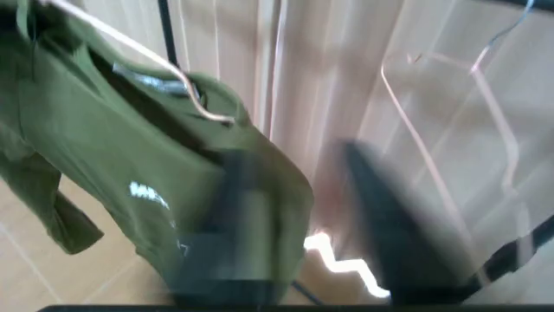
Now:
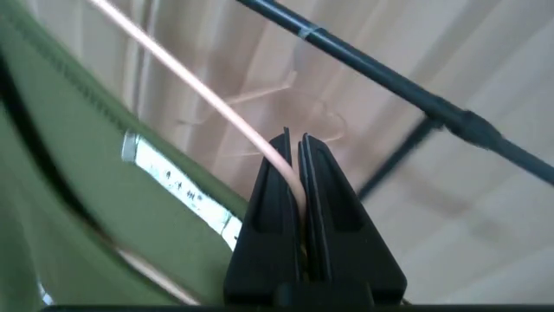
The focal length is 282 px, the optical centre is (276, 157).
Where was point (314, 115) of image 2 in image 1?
[474, 101]
